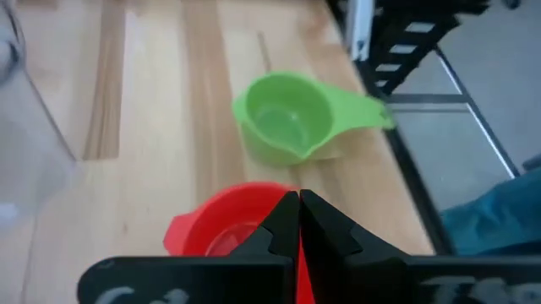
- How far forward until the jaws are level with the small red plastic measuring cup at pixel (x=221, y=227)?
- Approx. 0.038 m.
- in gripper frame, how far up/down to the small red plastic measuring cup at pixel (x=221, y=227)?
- 0.038 m down.
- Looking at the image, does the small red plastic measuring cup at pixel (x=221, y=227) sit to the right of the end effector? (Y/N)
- N.
